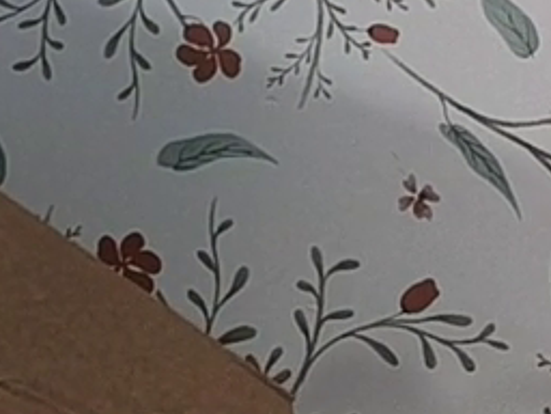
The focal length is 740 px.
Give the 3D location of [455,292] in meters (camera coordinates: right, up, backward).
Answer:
(0.048, -0.022, -0.192)

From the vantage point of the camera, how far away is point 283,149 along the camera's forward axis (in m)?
0.197

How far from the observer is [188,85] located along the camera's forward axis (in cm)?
20.0

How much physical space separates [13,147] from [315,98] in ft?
0.290

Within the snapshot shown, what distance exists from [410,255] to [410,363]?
0.029 metres

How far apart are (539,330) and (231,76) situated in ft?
0.357

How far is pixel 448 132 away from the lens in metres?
0.193

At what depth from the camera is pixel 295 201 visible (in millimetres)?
196

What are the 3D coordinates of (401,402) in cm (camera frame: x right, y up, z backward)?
(3.5, -5.2, -19.2)

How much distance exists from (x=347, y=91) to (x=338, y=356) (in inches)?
2.78

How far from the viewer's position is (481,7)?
0.193 metres

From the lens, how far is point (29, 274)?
0.115 m

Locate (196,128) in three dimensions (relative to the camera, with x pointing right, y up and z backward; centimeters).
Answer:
(-2.1, 2.2, -20.0)

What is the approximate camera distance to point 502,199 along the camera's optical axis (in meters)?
0.191

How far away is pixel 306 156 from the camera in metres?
0.197

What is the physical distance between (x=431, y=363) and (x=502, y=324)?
22 mm

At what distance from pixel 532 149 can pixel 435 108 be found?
0.029 meters

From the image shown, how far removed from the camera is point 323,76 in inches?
7.74
